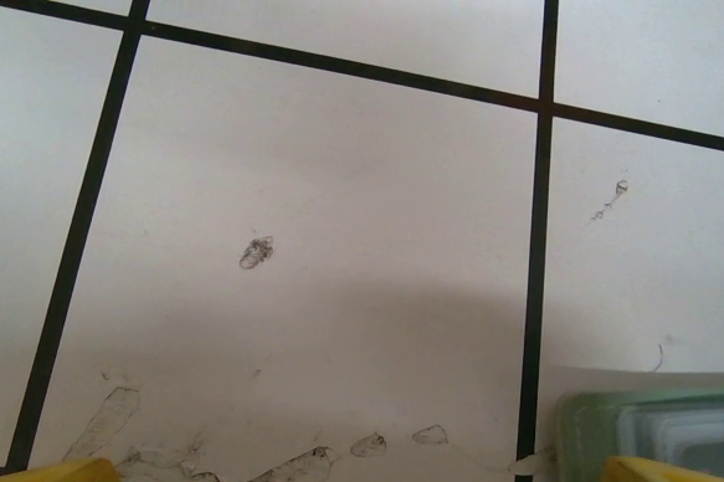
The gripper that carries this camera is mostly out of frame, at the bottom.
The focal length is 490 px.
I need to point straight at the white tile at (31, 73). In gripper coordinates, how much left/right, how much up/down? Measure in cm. 7.1 centimetres to the left; 6.9 centimetres up
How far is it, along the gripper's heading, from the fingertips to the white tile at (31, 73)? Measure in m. 0.049 metres
